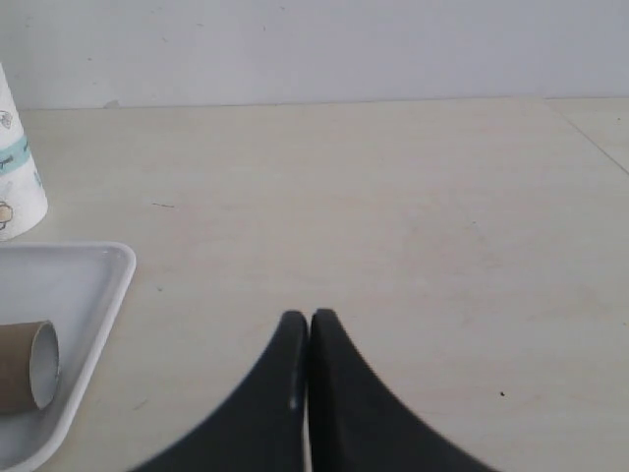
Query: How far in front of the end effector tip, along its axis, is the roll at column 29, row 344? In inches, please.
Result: 4.7 in
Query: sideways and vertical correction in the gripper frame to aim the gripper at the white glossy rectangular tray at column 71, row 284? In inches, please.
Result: 7.0 in to the left and 4.1 in down
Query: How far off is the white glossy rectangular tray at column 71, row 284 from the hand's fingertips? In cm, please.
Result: 30.6 cm
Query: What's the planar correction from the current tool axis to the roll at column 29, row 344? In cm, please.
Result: 14.8 cm to the left and 8.2 cm down
